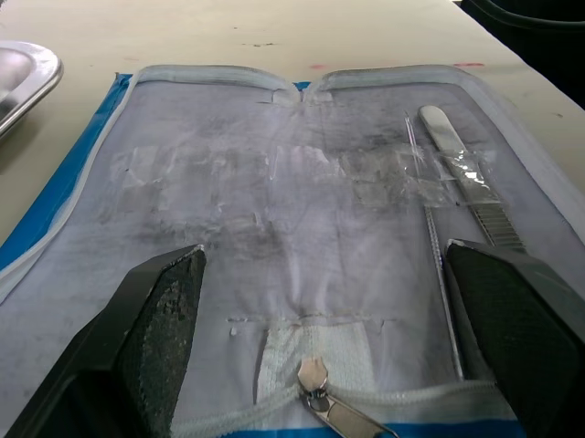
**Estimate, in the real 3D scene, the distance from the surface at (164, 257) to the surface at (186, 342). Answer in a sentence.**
The 3D distance between the surface at (164, 257) and the surface at (186, 342) comes to 2.0 cm.

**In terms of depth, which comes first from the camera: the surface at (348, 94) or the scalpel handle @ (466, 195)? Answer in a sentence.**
Between the scalpel handle @ (466, 195) and the surface at (348, 94), the nearer to the camera turns out to be the scalpel handle @ (466, 195).

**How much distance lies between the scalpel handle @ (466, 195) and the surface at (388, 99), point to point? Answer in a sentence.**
A string stretched from the scalpel handle @ (466, 195) to the surface at (388, 99) would measure 7.0 cm.

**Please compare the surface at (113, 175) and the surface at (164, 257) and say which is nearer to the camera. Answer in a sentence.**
Between the surface at (113, 175) and the surface at (164, 257), the one closer to the camera is the surface at (164, 257).

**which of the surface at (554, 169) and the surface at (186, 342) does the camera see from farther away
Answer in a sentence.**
Of the surface at (554, 169) and the surface at (186, 342), the camera is farther from the surface at (554, 169).

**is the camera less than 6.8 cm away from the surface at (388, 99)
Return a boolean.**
False

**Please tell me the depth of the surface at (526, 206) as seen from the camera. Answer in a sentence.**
The distance from the camera to the surface at (526, 206) is 11.4 cm.

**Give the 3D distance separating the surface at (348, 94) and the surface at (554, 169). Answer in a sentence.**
Measured point to point, the surface at (348, 94) and the surface at (554, 169) are 9.0 cm apart.

